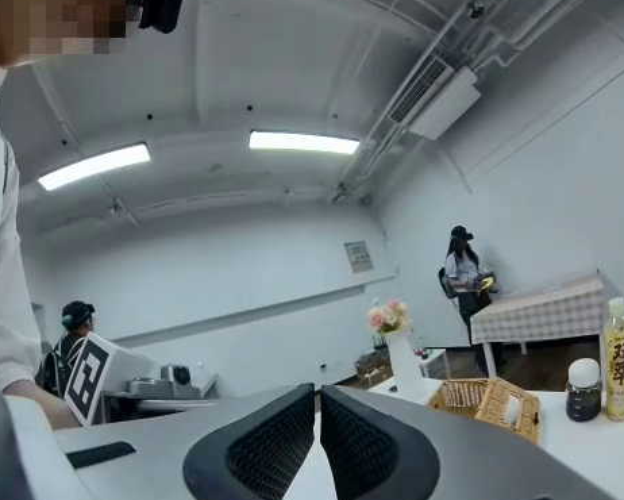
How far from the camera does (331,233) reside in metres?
3.324

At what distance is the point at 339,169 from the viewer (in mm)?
3179

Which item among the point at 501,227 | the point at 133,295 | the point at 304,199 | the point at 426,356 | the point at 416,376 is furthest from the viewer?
the point at 304,199

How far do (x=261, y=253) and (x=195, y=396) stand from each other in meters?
2.759

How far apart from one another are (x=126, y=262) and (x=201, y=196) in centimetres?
136.8

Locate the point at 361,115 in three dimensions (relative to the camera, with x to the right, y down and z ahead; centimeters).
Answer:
(62.3, -177.2, 247.0)

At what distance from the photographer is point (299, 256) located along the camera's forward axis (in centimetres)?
299.3

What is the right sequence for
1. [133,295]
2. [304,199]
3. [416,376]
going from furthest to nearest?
[304,199] → [133,295] → [416,376]

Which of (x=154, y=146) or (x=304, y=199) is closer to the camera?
(x=154, y=146)

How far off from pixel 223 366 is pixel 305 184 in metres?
2.722

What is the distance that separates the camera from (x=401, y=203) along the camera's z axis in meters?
3.155

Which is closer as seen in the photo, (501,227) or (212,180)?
(501,227)

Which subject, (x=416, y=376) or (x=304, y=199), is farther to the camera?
(x=304, y=199)

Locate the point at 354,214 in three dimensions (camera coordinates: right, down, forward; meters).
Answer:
(0.753, -0.648, 3.640)

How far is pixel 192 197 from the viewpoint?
2.384m

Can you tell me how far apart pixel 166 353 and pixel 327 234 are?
110.93 inches

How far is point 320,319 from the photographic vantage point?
2779 mm

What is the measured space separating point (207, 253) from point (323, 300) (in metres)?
1.750

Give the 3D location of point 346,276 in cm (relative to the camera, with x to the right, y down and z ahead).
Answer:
(53.1, 40.0, 310.9)

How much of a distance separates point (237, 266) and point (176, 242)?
0.915 meters

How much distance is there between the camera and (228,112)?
198.0cm

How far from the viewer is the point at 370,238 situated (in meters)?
3.538

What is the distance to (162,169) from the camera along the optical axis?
213.9cm
